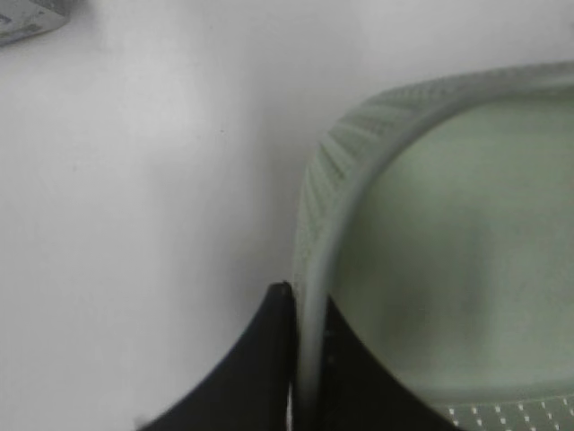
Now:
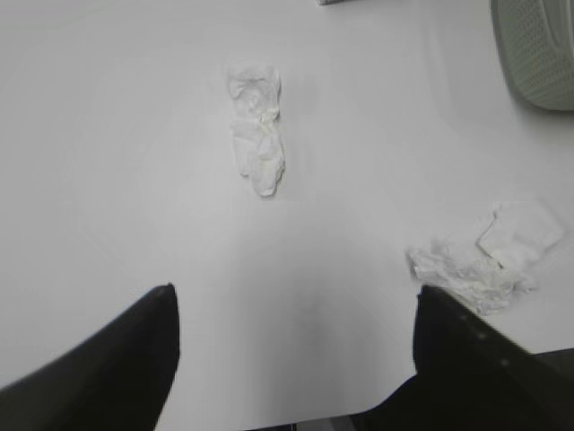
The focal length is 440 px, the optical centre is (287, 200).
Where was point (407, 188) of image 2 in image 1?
[134, 344]
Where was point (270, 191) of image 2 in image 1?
out of view
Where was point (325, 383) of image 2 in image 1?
out of view
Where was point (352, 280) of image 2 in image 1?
out of view
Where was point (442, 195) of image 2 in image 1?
[185, 347]
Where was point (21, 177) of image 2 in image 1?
out of view
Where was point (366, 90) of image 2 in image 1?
[52, 211]
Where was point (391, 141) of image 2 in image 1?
[103, 284]
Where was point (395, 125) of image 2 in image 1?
[108, 260]
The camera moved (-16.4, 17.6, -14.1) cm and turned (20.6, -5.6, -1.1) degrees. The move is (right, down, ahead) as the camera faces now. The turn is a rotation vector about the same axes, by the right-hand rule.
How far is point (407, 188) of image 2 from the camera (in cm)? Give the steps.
Match in image 1: (134, 344)
Lens distortion: small
Corrected for the turn = (134, 344) rotated by (-20.6, 5.6, 1.1) degrees = (150, 540)
Disparity in y = 540 - 188 = 352 px
Pixels from centre = 540 - 200 = 340 px
Depth = (focal length * move down - pixels from centre * move ahead) / disparity = (440 * 17.6 - 340 * (-14.1)) / 352 = (7744 - (-4794)) / 352 = 12538 / 352 = 35.6 cm
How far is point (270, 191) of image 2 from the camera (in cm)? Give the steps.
Match in image 1: out of view, so can't triangulate
Depth by eye ~ 34.0 cm
